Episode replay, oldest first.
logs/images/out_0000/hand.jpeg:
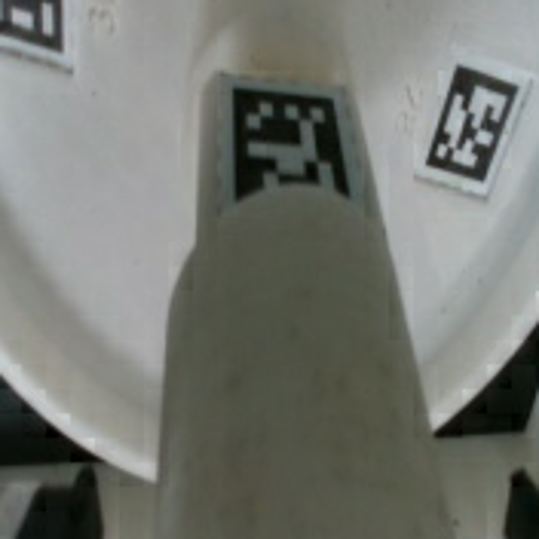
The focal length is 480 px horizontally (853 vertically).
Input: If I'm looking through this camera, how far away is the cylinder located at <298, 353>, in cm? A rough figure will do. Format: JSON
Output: {"answer_cm": 6}
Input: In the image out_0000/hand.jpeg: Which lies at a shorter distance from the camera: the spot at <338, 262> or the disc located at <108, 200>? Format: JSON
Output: {"answer": "spot at <338, 262>"}
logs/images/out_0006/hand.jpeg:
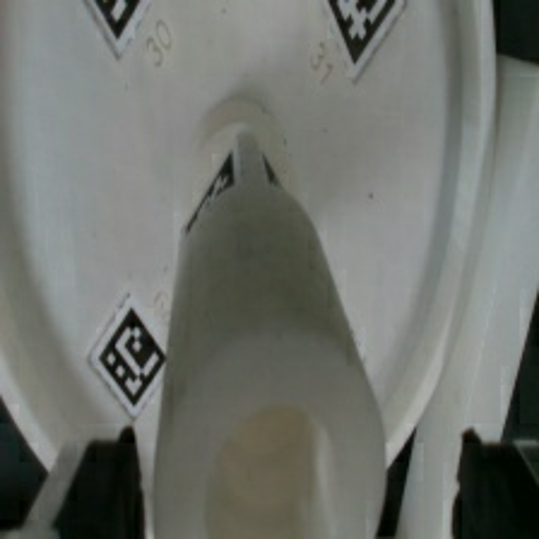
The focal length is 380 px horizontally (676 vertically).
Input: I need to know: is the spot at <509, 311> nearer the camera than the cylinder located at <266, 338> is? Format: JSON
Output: {"answer": false}
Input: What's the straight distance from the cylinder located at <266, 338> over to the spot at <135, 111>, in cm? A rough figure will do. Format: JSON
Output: {"answer_cm": 10}
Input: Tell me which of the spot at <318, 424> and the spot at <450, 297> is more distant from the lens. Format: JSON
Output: {"answer": "spot at <450, 297>"}
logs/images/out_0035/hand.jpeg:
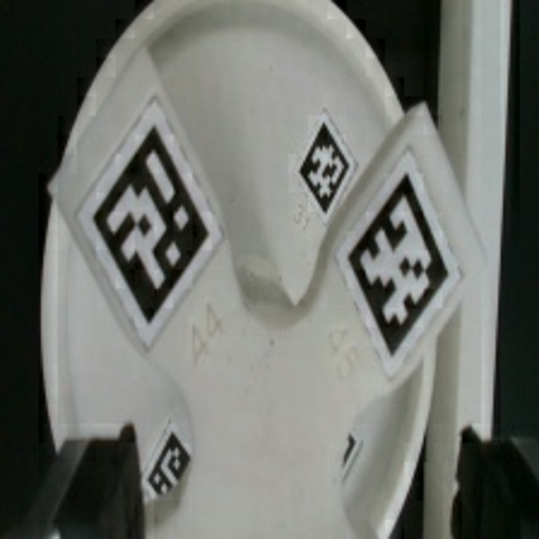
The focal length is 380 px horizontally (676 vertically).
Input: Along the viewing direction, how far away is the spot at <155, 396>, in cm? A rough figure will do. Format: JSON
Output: {"answer_cm": 20}
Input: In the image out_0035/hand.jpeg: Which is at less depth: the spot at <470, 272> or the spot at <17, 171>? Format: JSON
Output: {"answer": "spot at <470, 272>"}
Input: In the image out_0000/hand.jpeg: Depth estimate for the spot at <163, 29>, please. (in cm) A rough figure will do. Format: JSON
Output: {"answer_cm": 13}
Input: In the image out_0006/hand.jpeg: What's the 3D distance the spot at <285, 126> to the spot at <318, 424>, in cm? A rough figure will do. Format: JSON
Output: {"answer_cm": 10}
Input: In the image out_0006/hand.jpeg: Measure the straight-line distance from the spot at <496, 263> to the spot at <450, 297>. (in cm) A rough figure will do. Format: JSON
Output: {"answer_cm": 2}
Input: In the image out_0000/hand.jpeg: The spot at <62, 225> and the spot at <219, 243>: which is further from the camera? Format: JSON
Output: {"answer": "spot at <62, 225>"}
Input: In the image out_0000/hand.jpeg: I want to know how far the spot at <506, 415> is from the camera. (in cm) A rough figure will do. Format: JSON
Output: {"answer_cm": 21}
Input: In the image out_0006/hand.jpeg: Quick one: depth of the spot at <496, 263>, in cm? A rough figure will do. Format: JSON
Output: {"answer_cm": 15}
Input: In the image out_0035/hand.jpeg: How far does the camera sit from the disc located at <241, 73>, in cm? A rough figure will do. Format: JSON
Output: {"answer_cm": 20}
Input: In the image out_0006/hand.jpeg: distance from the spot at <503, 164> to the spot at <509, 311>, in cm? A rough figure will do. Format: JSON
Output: {"answer_cm": 3}
